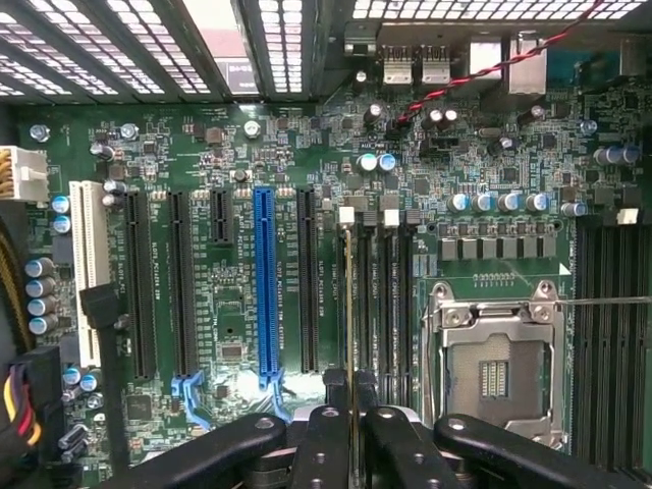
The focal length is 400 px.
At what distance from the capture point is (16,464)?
167mm

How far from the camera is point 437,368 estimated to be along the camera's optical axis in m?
0.21

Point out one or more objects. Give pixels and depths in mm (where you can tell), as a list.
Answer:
- motherboard [229,307]: 200 mm
- open processor socket [493,371]: 207 mm
- ram [348,307]

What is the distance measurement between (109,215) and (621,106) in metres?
0.27

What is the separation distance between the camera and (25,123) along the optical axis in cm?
18.9

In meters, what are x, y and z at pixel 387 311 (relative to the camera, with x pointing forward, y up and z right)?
(0.203, -0.031, 0.032)

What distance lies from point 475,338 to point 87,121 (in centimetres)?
21.8

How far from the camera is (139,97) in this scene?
18.3 centimetres

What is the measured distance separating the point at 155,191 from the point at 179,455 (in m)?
0.14

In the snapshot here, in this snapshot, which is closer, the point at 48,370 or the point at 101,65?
the point at 101,65

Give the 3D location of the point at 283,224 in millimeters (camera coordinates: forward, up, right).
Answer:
(199, 12, -20)

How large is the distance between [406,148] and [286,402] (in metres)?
0.14

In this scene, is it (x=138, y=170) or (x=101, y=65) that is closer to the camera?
(x=101, y=65)

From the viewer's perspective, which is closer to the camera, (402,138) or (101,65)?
(101,65)

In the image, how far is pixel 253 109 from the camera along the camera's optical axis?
0.20 m

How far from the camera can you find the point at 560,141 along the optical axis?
0.20 meters

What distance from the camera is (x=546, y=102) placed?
0.665ft

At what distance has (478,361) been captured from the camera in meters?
0.21
